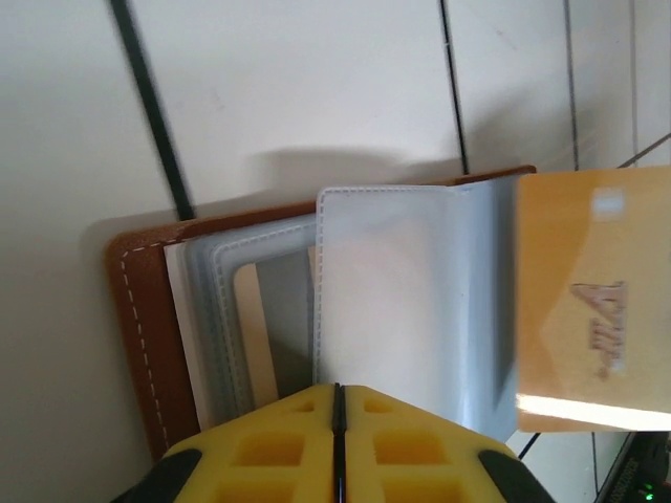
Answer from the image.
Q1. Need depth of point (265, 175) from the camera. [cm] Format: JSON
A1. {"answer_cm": 9.4}

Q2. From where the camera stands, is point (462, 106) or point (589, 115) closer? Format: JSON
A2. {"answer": "point (462, 106)"}

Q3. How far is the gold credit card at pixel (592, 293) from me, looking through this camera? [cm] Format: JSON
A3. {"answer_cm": 12.7}

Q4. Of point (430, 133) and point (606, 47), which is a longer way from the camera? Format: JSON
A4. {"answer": "point (606, 47)"}

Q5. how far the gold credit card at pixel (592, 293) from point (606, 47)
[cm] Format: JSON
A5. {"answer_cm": 17.3}

